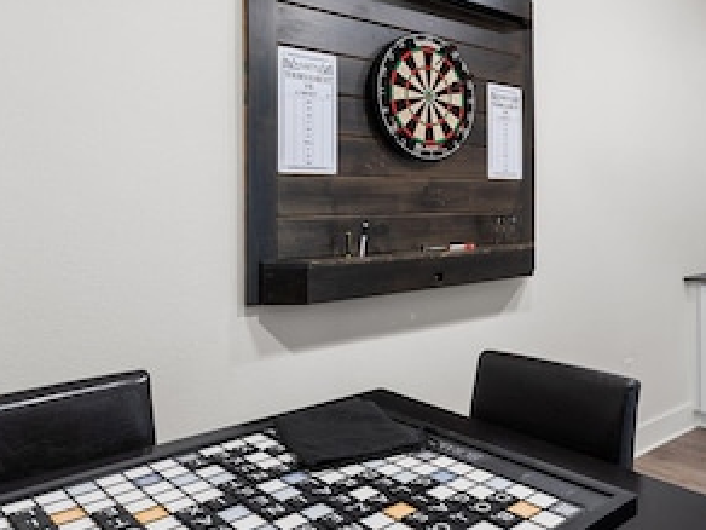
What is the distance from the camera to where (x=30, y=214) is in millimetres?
1800

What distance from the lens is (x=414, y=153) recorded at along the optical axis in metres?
2.34

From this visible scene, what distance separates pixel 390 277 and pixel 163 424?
0.76 m

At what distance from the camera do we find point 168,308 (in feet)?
6.52

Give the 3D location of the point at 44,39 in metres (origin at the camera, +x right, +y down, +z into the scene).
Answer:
(-0.71, -0.55, 1.78)

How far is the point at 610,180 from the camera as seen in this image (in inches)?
122

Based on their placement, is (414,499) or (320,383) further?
(320,383)

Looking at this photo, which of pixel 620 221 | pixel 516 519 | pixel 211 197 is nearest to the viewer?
pixel 516 519

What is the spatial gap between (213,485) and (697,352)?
3196mm

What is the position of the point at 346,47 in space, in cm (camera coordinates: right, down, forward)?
(-1, -72, 219)

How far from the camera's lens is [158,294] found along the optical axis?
1.97m

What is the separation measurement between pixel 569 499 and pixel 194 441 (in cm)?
80

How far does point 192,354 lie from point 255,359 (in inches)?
7.3

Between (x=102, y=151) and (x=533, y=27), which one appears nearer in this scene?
(x=102, y=151)

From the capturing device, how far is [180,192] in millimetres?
1981

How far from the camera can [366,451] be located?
129 centimetres

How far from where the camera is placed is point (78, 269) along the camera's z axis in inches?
73.5

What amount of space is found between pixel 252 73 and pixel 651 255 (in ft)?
7.66

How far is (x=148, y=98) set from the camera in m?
1.92

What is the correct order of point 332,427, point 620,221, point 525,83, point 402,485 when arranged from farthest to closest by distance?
point 620,221 > point 525,83 > point 332,427 > point 402,485

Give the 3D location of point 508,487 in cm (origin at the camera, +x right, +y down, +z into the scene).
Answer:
(26, 36, 109)

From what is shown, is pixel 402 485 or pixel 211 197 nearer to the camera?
pixel 402 485

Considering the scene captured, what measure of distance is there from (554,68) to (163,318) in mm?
1904
